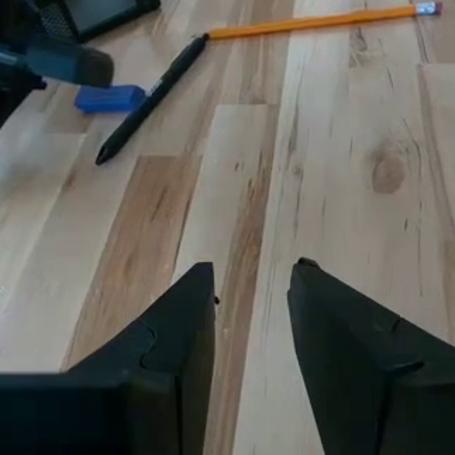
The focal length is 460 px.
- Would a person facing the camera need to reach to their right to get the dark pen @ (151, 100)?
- Yes
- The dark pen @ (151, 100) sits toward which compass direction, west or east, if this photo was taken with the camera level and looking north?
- West
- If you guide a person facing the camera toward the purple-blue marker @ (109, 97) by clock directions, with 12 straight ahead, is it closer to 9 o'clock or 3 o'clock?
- 3 o'clock
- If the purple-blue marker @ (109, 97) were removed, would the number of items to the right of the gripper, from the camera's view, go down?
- No
